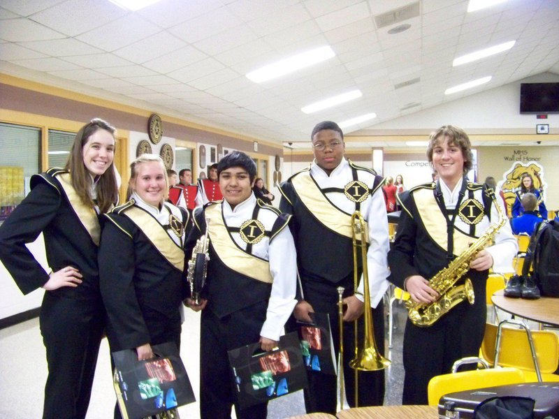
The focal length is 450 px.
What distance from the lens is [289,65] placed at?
591 centimetres

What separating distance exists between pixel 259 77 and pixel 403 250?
14.9ft

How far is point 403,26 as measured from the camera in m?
5.85

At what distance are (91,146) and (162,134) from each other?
535 centimetres

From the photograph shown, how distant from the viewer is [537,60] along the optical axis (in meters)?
10.6

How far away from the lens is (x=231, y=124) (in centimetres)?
926

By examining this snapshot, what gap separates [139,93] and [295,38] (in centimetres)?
229

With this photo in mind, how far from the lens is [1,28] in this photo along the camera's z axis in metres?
3.41

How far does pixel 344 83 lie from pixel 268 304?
6.37 metres

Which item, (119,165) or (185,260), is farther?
(119,165)

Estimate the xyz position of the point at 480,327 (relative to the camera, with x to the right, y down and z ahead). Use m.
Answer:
(0.86, 0.50, 1.92)

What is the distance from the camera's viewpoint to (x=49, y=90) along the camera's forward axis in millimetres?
4902

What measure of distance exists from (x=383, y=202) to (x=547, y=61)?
11.3 m

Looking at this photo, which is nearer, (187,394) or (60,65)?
(187,394)

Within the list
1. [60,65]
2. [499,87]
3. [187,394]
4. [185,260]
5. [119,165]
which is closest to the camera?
[187,394]

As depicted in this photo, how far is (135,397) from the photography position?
64.2 inches

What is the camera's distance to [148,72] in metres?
4.94

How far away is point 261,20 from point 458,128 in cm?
274

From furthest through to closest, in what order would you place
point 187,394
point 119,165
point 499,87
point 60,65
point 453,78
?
point 499,87 → point 453,78 → point 119,165 → point 60,65 → point 187,394

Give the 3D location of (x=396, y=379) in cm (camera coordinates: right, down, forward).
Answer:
(84, 123, 324)

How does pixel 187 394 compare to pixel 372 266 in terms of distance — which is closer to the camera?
pixel 187 394

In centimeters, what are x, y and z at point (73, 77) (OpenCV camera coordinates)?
(-223, -143, 486)

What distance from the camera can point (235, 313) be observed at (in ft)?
6.22
